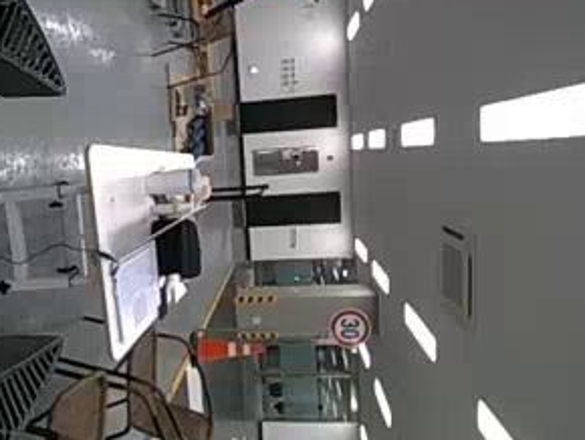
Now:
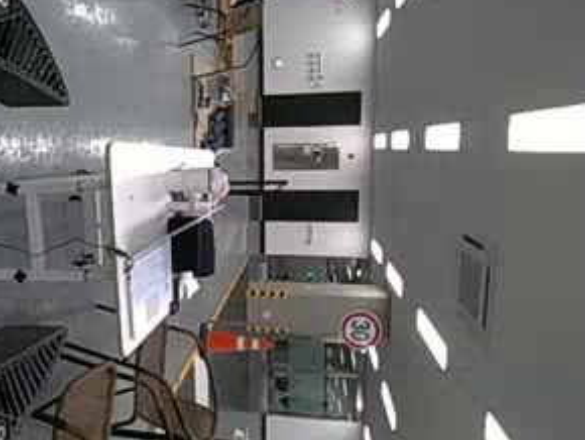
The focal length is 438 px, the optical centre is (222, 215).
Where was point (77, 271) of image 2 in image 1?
[61, 278]
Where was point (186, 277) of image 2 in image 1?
[173, 280]
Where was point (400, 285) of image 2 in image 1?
[386, 282]
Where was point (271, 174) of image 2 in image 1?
[252, 180]
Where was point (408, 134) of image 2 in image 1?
[384, 133]
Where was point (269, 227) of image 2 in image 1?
[253, 233]
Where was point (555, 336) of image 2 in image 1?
[538, 318]
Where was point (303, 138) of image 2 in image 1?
[282, 142]
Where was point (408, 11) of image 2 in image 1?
[376, 11]
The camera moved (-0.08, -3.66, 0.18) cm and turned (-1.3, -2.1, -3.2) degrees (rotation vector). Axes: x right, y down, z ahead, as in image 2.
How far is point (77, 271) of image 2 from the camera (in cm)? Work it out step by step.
Match in image 1: (61, 278)
Lens distortion: small
Without the rotation = (61, 278) rotated by (1.3, 2.1, 3.2) degrees = (76, 259)
Shift in y = 259 - 271 = -12 px
Pixels from centre = 259 - 215 = 44 px
Depth = (focal length * move down - pixels from centre * move ahead) / shift = (438 * (-3.66) - 44 * 0.18) / (-12) = (-1603.08 - 7.92) / (-12) = -1611 / (-12) = 134.2 cm
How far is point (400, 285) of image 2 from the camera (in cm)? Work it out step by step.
Match in image 1: (386, 282)
Lens distortion: small
Without the rotation = (386, 282) rotated by (1.3, 2.1, 3.2) degrees = (400, 282)
Shift in y = 282 - 285 = -3 px, too small to triangulate
Depth: about 677.0 cm
